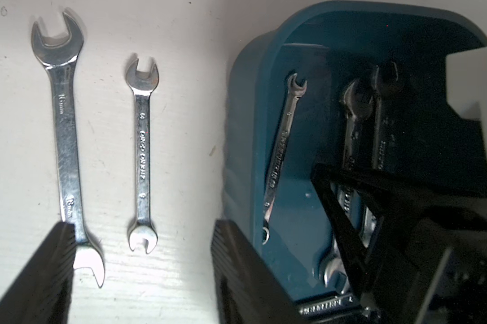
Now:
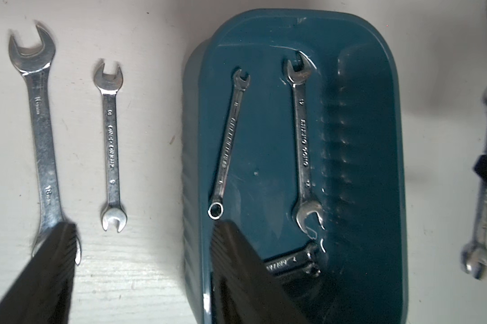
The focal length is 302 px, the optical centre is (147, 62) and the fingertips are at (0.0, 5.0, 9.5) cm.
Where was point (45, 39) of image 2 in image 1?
[72, 28]
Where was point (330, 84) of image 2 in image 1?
[423, 100]
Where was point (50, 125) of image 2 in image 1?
[74, 127]
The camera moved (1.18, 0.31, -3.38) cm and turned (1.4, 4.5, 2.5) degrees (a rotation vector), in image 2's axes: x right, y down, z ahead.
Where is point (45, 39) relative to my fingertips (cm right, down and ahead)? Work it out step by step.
Match in image 1: (72, 28)
Lens distortion: small
With the camera's turn undone = (72, 28) rotated by (-1.4, -4.5, -2.5) degrees = (45, 39)
Disparity in x = 45 - 45 = 0 px, too small to triangulate
Depth ≈ 23.0 cm
Right of the camera = (x - centre x) * depth / focal length = (45 - 147) * 23.0 / 302 = -7.8 cm
Down from the camera = (y - centre y) * depth / focal length = (39 - 62) * 23.0 / 302 = -1.8 cm
Offset = (right, down, depth) - fingertips = (-7.8, -1.8, 23.0) - (0.0, 5.0, 9.5) = (-7.8, -6.8, 13.5) cm
Is that point where the fingertips would close? no
